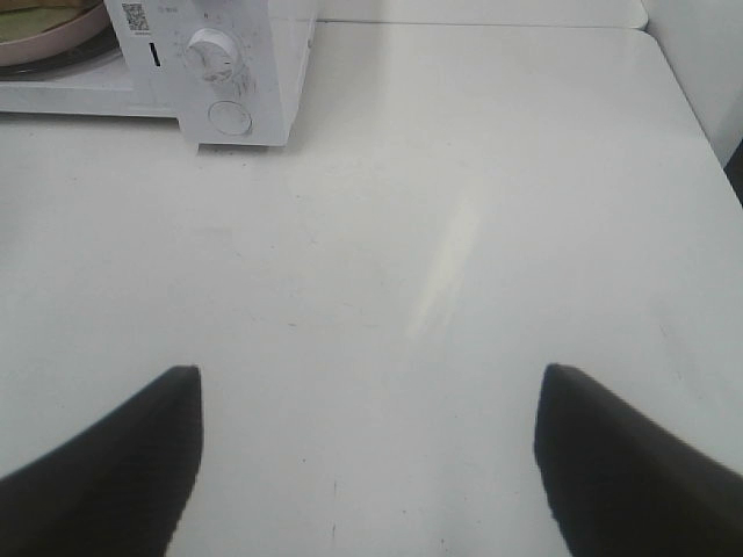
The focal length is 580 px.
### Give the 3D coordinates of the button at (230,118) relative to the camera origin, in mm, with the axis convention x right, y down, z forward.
(-120, -116, 495)

